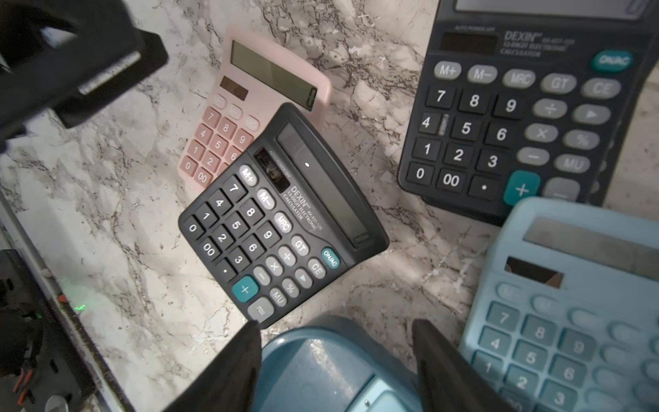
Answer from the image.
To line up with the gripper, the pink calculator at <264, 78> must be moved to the right in this image.
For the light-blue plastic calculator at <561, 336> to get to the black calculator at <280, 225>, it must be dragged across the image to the left.
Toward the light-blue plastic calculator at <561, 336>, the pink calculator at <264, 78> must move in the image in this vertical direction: down.
